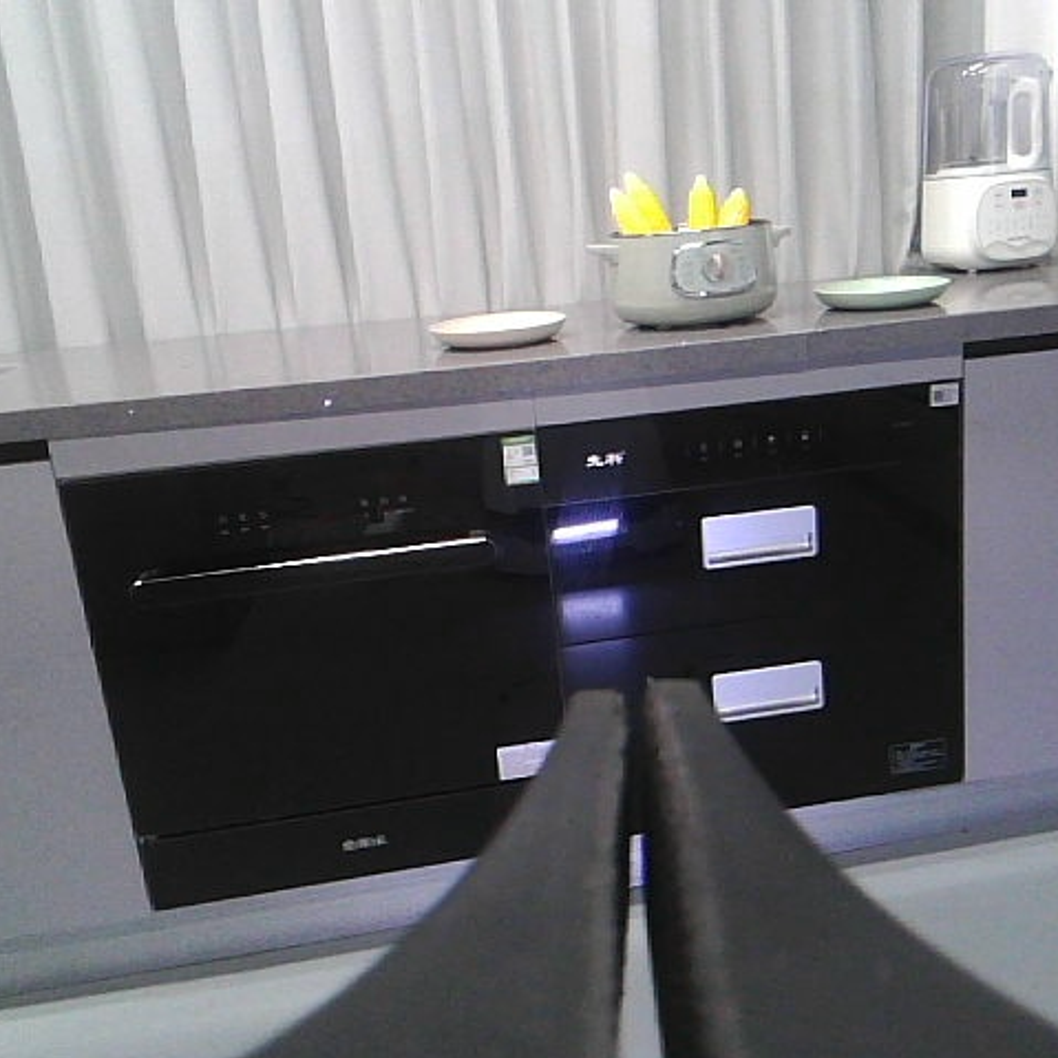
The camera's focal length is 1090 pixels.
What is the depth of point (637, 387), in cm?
142.2
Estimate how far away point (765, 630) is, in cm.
154.9
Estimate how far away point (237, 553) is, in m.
1.403
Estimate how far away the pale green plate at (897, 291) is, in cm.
151.8
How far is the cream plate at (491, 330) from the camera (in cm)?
148.9
